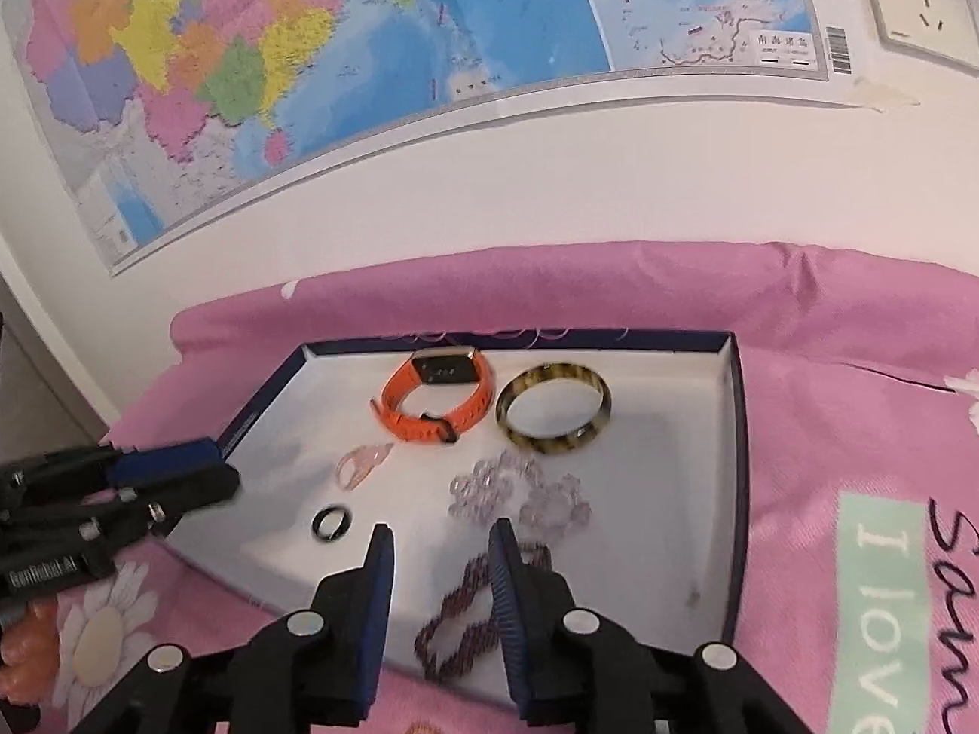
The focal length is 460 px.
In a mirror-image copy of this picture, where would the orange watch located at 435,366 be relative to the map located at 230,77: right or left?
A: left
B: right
A: left
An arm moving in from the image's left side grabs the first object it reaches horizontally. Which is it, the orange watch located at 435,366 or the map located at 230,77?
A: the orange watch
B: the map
B: the map
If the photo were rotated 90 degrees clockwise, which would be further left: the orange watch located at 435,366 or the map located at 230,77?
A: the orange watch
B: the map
A: the orange watch
